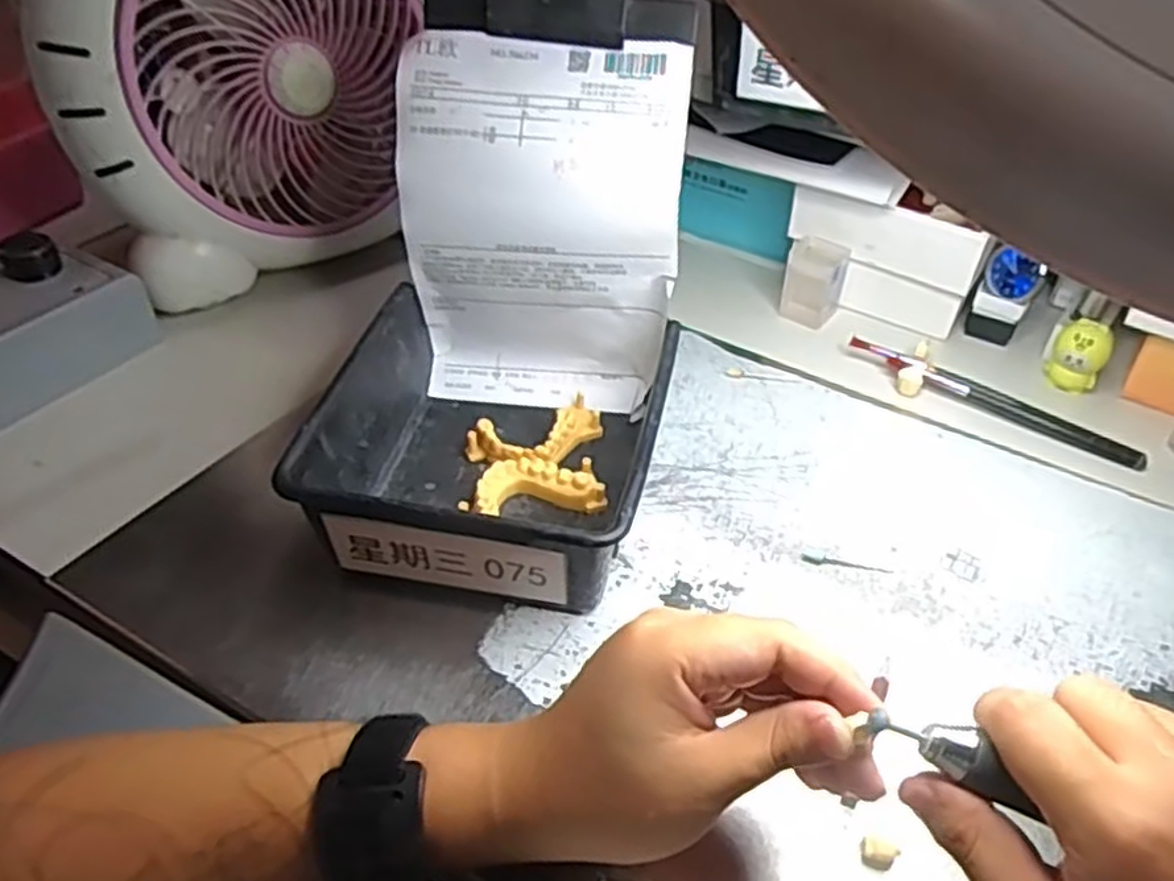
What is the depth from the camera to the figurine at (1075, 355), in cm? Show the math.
Opposite edges: (1090, 317), (1065, 392)
True size across the line of sight ≈ 5.2 cm
Size in pixels = √((1090 − 1065)² + (392 − 317)²) = 79 px
Focal length ≈ 870 px
Depth = focal length × true size ÷ size in pixels = 870 × 5.2 ÷ 79 = 57.3 cm
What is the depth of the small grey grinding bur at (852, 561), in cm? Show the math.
Opposite edges: (800, 555), (892, 568)
True size across the line of sight ≈ 4.9 cm
Size in pixels = √((892 − 800)² + (568 − 555)²) = 93 px
Depth = focal length × true size ÷ size in pixels = 870 × 4.9 ÷ 93 = 45.8 cm
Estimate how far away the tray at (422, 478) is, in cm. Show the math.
Opposite edges: (298, 427), (642, 491)
True size across the line of sight ≈ 18.5 cm
Size in pixels = √((642 − 298)² + (491 − 427)²) = 350 px
Depth = focal length × true size ÷ size in pixels = 870 × 18.5 ÷ 350 = 46.0 cm
